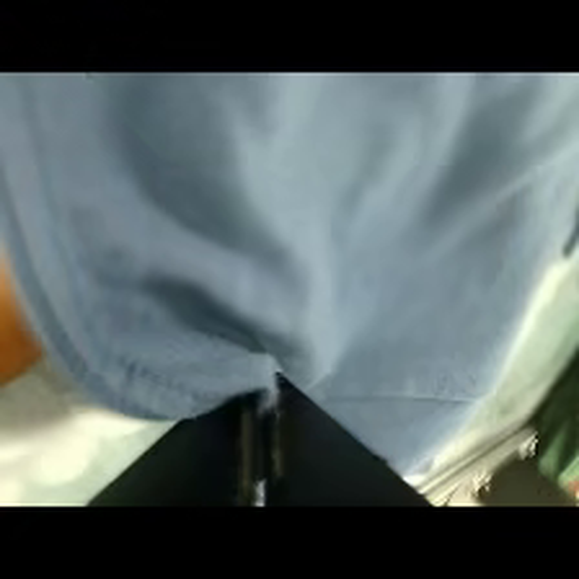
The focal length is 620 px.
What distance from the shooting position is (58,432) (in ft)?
0.446

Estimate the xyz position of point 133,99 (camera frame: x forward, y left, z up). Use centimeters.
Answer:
(10.4, 2.3, 3.4)

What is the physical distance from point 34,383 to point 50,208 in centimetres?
3.8

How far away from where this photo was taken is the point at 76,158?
10.4cm

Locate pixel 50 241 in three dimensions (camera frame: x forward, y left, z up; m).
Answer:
(0.109, 0.038, 0.010)

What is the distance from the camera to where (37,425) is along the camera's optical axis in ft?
0.429

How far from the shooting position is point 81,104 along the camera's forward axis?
9.9 centimetres

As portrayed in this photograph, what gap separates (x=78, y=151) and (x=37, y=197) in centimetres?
1.0

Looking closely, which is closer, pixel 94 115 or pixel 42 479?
pixel 94 115

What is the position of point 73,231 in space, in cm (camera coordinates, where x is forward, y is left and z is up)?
(11.1, 3.5, 1.2)

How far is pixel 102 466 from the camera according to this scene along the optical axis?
0.153m

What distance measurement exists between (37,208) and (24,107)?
0.68 inches

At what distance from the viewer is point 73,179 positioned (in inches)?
4.14

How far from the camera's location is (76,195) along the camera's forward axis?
0.107m

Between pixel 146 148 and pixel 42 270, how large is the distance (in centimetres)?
2.8

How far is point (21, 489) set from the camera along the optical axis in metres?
0.139

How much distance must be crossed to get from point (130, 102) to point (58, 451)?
8.0 cm

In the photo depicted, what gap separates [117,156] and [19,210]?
0.019m

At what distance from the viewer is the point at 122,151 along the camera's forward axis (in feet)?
0.356
